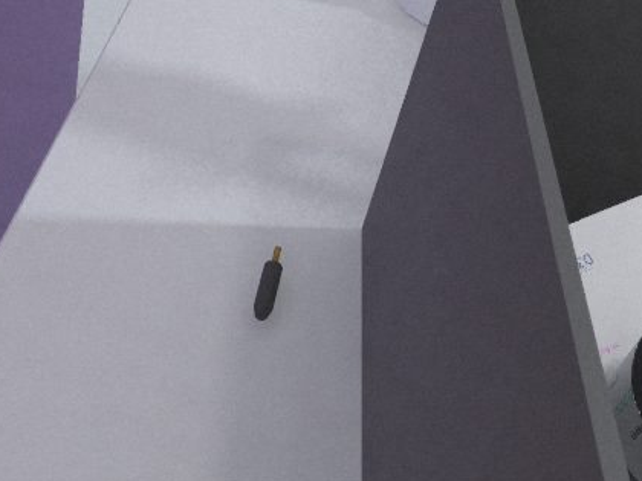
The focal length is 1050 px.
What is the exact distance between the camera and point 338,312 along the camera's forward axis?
1.924 ft

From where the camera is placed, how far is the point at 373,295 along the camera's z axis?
563 mm

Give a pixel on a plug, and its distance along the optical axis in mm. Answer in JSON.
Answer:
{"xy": [268, 286], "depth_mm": 573}

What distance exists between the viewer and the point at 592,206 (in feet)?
2.053

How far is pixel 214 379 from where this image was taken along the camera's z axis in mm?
527

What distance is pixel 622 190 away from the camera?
2.025 ft

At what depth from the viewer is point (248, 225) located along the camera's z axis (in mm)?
628

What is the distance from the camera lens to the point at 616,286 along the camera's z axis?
462 mm
